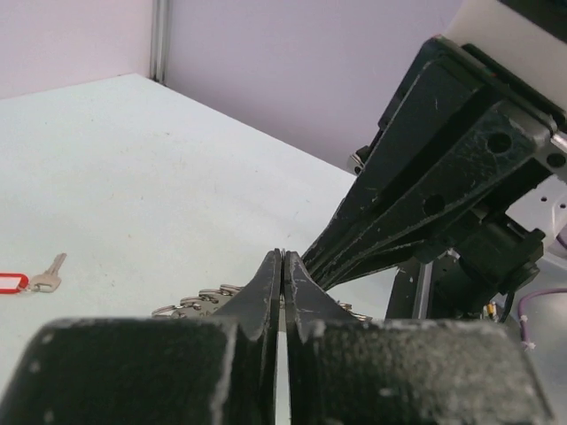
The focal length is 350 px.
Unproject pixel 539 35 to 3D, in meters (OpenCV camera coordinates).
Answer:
(0.088, -0.062, 0.119)

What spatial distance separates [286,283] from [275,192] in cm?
48.5

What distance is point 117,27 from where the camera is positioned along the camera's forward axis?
0.71m

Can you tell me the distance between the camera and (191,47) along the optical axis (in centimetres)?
80.7

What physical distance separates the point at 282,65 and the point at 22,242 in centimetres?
58.0

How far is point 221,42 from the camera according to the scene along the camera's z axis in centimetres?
77.1

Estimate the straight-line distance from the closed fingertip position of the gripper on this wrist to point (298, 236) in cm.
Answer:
36.6

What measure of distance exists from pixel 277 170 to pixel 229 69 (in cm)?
31.6

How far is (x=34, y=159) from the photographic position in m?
0.48

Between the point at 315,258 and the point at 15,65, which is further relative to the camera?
the point at 15,65

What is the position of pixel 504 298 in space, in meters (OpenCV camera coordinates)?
(0.341, 0.131, 0.536)

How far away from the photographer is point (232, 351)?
38mm

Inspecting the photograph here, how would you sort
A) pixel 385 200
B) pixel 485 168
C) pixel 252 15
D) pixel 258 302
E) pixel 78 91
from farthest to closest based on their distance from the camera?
pixel 252 15 > pixel 78 91 > pixel 385 200 > pixel 485 168 > pixel 258 302

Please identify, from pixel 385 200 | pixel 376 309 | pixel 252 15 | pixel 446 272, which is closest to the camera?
pixel 385 200

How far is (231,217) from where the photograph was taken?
504 millimetres

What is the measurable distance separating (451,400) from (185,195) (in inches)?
20.26

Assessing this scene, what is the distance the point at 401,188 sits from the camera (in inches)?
5.90

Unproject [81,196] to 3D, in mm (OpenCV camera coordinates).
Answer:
(-270, -25, 453)

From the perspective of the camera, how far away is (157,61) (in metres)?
0.84

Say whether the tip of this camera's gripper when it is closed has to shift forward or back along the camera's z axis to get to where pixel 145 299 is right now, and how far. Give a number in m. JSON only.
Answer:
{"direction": "forward", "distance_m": 0.214}

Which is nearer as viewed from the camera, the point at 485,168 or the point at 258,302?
the point at 258,302

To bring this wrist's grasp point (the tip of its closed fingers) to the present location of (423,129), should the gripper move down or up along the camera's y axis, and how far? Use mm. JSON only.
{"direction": "up", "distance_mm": 53}

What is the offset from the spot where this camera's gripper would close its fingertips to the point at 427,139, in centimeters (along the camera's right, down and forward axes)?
(5.9, -4.8, -0.9)

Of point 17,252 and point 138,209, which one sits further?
point 138,209

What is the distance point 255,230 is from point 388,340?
1.538 ft

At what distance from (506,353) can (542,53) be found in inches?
5.19

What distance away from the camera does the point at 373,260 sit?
0.19 meters
